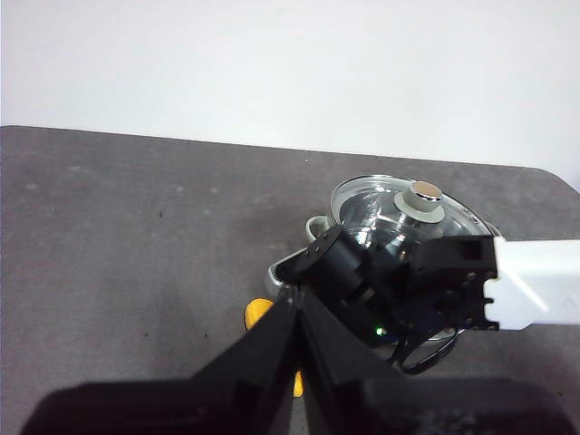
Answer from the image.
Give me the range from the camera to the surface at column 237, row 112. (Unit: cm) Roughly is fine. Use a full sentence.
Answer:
The depth of the surface at column 237, row 112 is 90 cm.
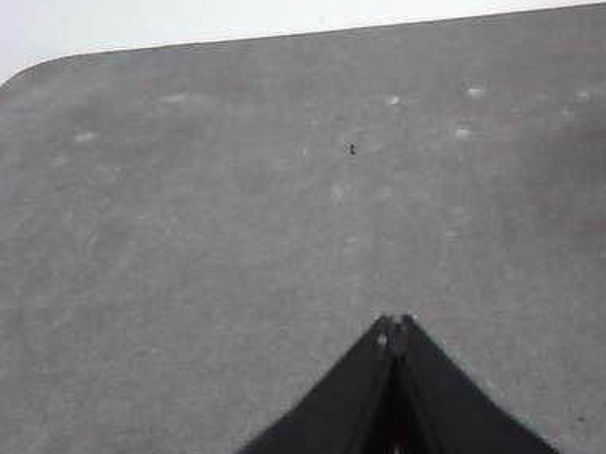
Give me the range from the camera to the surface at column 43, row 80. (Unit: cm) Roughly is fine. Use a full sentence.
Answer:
The depth of the surface at column 43, row 80 is 72 cm.
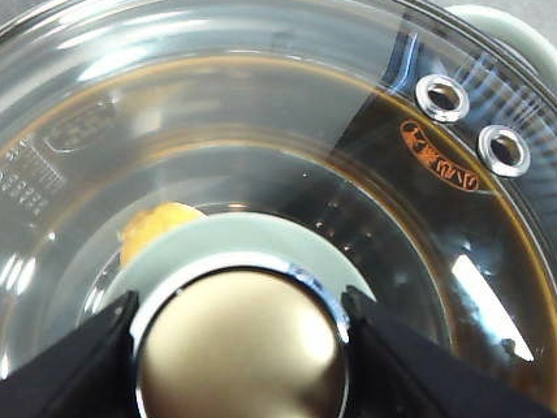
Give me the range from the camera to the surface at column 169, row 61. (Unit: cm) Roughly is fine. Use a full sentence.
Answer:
The depth of the surface at column 169, row 61 is 17 cm.
